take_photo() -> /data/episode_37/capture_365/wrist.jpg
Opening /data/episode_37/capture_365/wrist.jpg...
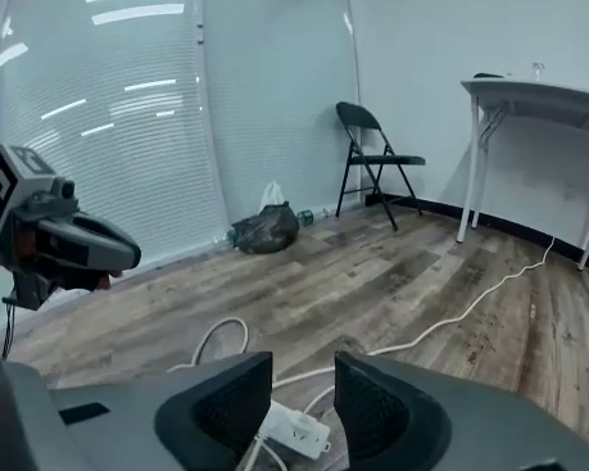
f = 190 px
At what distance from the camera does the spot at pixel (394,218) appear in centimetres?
Around 126.2 centimeters
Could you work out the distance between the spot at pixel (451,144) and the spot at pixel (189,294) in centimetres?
Around 175.9 centimeters
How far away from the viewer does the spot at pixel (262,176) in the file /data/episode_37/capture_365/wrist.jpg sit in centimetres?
Around 113.6 centimeters
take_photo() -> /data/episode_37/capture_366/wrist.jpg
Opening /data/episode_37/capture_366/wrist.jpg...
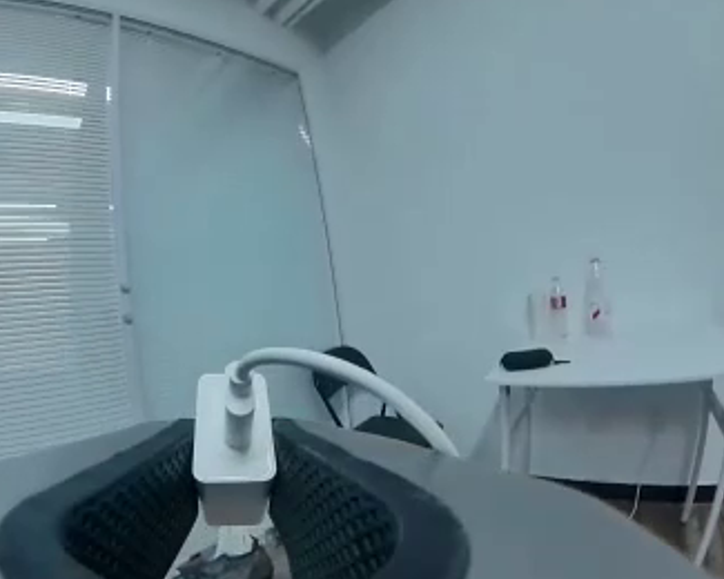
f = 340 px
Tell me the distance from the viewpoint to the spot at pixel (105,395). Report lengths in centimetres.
Around 89.0 centimeters
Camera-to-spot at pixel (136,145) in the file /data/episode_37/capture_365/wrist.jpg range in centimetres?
Around 74.7 centimeters
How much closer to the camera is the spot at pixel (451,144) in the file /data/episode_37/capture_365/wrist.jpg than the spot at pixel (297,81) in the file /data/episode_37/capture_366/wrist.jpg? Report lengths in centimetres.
76.4 centimeters
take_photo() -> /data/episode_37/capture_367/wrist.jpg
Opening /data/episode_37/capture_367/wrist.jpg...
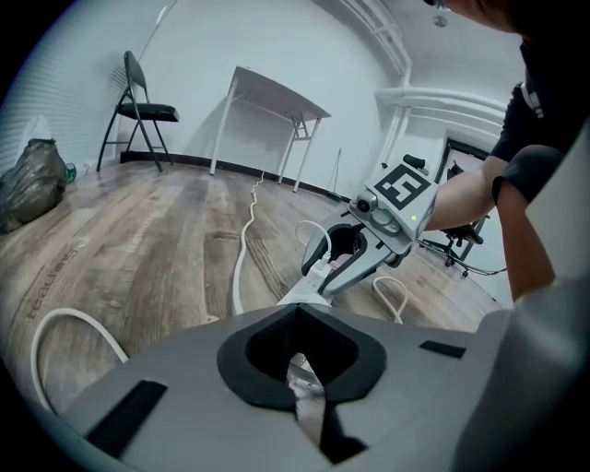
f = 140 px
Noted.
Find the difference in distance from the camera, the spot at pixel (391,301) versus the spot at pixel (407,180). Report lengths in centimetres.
Around 13.0 centimeters
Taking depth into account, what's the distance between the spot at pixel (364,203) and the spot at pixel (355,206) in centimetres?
Around 1.9 centimeters
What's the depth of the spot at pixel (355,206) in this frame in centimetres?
Around 19.3 centimeters
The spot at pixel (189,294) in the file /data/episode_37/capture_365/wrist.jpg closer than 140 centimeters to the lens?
Yes
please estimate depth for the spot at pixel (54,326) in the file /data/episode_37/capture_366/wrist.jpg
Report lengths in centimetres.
Around 76.8 centimeters
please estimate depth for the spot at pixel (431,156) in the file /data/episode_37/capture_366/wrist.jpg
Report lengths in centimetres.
Around 175.1 centimeters
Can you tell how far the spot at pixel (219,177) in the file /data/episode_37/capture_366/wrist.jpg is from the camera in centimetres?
Around 133.8 centimeters
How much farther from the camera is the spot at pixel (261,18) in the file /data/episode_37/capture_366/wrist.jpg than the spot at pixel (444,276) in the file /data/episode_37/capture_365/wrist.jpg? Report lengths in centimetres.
106.2 centimeters
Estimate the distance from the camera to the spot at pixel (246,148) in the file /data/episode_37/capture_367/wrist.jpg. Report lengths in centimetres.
Around 131.0 centimeters
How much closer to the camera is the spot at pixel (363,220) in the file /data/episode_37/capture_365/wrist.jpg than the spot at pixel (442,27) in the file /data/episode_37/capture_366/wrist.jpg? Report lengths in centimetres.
33.2 centimeters
